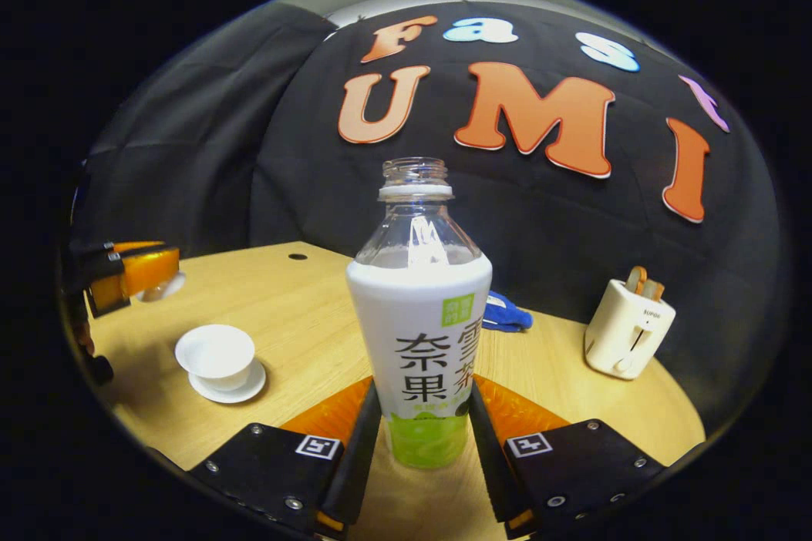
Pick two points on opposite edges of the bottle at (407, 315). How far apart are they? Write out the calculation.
Actual size ≈ 5.2 cm
Endpoints: (361, 327), (487, 295)
Apparent size = √((487 − 361)² + (327 − 295)²) = 130 px
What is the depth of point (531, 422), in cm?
8.3
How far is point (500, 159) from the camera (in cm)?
41.9
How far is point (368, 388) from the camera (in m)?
0.124
